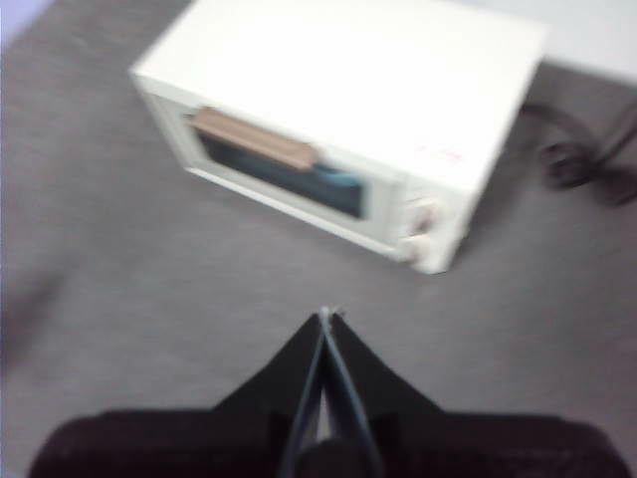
> The beige handle located at column 297, row 154: how long?
128 mm
